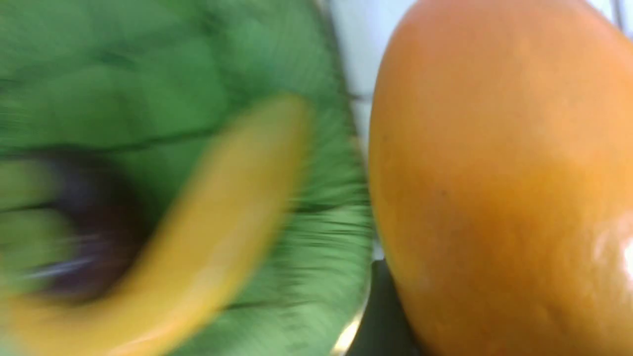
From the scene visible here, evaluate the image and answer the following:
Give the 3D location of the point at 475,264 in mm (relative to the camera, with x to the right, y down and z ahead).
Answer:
(21, 11, 65)

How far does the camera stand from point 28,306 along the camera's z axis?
7.19 inches

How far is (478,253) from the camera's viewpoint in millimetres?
64

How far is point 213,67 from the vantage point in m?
0.176

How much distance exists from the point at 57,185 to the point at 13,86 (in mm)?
58

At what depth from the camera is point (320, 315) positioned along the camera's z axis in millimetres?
192

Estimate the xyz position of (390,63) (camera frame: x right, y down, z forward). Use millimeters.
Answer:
(12, -23, 85)

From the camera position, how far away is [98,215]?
0.175 meters

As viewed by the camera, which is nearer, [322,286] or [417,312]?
[417,312]

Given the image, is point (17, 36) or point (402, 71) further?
point (17, 36)

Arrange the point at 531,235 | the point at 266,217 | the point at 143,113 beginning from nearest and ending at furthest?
1. the point at 531,235
2. the point at 266,217
3. the point at 143,113

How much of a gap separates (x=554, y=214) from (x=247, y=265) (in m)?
0.129

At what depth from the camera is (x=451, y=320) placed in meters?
0.068

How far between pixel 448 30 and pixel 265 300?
14.6 centimetres

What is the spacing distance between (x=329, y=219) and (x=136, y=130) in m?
0.090

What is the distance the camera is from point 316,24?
0.541 ft

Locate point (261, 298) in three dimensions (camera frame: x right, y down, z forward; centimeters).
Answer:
(-2.8, 4.8, 19.2)

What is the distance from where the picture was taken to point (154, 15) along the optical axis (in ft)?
0.573

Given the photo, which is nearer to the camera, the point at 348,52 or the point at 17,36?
the point at 348,52

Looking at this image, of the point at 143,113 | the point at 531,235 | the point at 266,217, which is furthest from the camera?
the point at 143,113

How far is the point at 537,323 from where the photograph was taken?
61 millimetres

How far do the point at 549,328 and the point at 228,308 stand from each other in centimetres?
16.1

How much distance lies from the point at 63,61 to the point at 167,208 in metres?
0.075
